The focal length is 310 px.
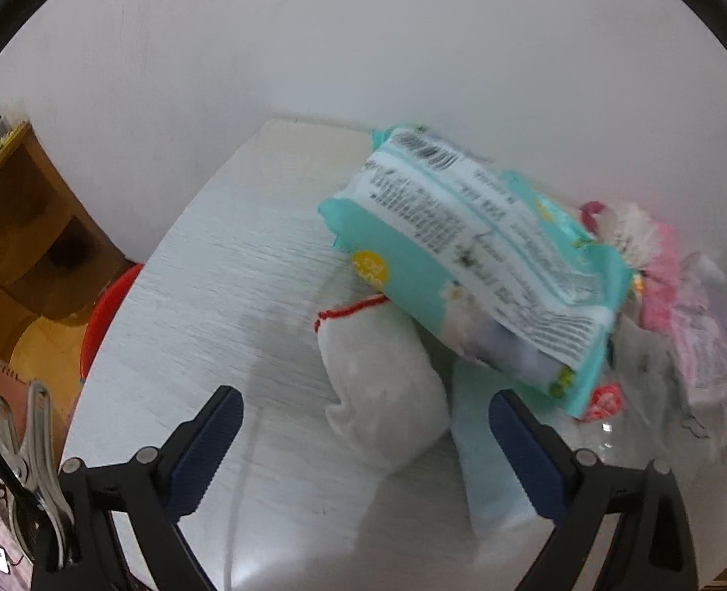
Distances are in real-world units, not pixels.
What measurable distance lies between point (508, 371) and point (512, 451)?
4.8 cm

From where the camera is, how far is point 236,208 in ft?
0.67

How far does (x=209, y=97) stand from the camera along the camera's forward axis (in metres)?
0.26

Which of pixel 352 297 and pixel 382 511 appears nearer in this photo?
pixel 382 511

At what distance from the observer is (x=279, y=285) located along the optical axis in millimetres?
178

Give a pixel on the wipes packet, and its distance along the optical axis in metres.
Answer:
[478, 261], 0.133 metres

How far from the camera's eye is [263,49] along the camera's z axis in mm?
199

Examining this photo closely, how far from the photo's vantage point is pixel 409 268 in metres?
0.13

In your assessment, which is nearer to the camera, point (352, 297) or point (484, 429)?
point (484, 429)

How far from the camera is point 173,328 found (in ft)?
0.53

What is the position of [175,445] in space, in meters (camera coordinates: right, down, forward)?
(-0.051, 0.040, 0.065)

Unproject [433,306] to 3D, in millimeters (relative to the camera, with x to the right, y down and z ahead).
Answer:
(29, 4, 125)

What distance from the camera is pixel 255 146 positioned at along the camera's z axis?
9.40 inches

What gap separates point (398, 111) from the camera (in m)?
0.23

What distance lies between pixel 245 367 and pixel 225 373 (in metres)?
0.01

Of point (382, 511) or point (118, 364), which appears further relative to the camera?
point (118, 364)

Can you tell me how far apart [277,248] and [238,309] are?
0.05 metres

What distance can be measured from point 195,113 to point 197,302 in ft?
0.87
